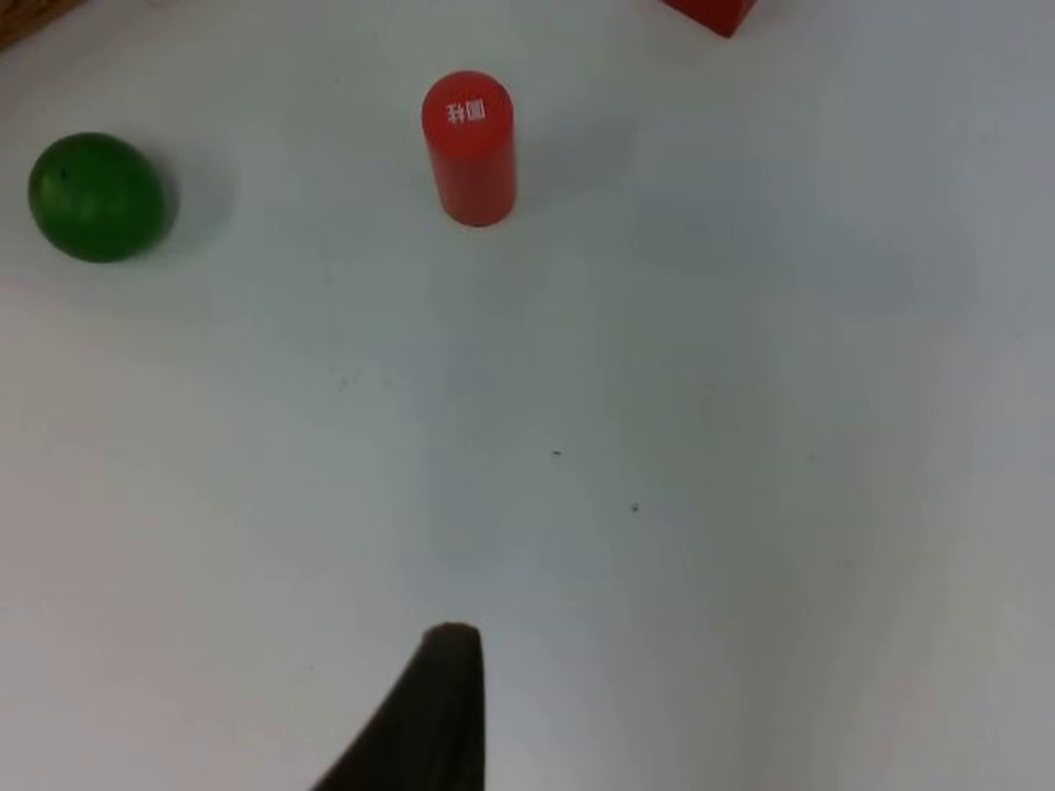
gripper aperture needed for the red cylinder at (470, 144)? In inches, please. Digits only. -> 1.1
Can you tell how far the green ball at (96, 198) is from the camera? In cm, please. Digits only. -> 33.9
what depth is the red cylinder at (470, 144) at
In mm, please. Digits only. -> 318
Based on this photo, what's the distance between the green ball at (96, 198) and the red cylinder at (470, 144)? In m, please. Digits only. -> 0.128
